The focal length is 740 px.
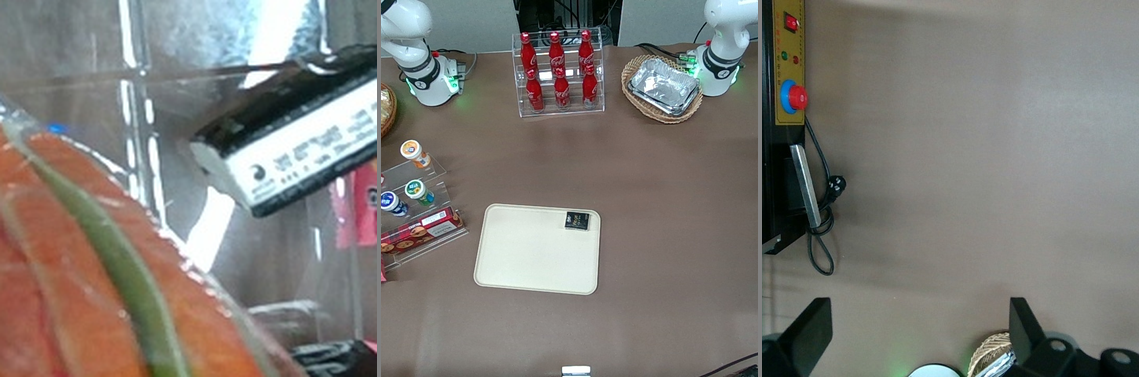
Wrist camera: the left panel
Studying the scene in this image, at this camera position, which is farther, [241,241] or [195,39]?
[241,241]

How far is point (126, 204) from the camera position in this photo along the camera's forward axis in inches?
5.82

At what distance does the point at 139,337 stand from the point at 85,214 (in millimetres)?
36

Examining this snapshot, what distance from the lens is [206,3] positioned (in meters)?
0.33

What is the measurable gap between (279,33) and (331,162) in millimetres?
130

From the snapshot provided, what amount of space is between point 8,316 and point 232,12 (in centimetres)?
24.0

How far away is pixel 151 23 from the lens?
333mm

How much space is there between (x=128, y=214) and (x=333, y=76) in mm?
108

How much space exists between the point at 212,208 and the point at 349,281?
8.2cm

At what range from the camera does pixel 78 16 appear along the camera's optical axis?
325mm

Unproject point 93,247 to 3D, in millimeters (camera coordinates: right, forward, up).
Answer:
(-17, 134, -11)

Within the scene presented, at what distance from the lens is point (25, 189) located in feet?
0.51

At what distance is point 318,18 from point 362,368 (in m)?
0.16

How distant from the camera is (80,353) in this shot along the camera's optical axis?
11.3 cm

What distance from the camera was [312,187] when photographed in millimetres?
226

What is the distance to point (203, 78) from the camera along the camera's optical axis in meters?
0.34

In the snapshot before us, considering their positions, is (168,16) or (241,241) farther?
(241,241)

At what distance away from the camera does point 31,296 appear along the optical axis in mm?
126

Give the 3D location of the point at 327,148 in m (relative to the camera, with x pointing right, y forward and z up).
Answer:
(0.041, 0.223, 0.012)

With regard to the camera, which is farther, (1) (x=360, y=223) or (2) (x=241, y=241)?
(2) (x=241, y=241)

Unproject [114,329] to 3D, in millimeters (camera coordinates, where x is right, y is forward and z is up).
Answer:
(-12, 116, -22)
